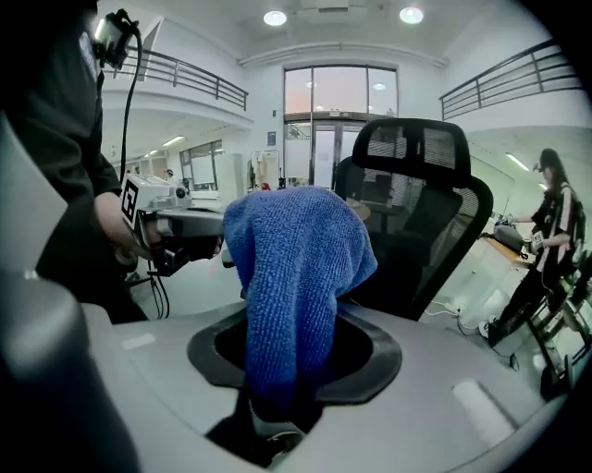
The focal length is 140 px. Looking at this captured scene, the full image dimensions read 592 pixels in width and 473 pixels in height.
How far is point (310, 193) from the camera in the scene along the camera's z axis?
86 mm

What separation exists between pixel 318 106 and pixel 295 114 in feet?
2.396

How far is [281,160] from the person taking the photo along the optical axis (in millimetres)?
4131

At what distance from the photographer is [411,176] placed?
1.037ft

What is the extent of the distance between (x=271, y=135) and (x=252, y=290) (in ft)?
16.071

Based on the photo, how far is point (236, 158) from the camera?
4021 millimetres

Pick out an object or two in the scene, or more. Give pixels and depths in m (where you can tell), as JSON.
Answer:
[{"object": "person", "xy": [556, 231]}, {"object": "cloth", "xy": [295, 268], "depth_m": 0.072}]

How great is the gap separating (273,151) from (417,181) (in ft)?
14.718

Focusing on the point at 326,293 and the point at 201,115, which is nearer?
the point at 326,293

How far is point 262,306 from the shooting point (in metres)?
0.064

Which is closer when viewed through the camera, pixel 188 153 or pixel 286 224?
pixel 286 224

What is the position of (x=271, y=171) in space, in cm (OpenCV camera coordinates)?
(-78.8, -189.0, 424.7)

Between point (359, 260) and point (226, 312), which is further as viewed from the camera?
point (359, 260)

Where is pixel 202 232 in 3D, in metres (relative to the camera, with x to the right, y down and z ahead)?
(-0.109, 0.003, 0.144)

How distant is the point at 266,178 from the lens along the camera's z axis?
4.367 metres

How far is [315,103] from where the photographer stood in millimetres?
3239

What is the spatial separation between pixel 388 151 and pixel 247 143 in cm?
497.1

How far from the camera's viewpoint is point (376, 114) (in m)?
2.932
